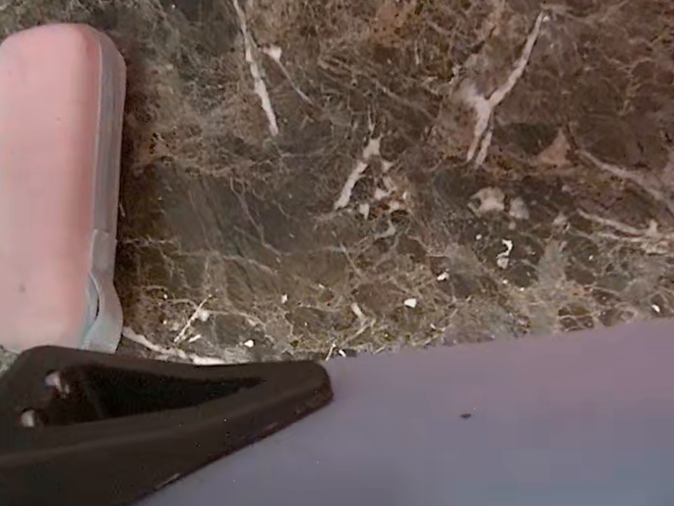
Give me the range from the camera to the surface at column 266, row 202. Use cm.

37.5 centimetres.

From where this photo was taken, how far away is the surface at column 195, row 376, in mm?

162 millimetres.

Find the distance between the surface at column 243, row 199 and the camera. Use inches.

15.0 inches.

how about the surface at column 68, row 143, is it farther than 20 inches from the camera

No.

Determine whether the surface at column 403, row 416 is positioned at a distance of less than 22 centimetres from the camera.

Yes.

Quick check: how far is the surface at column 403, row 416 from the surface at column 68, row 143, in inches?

12.0 inches.

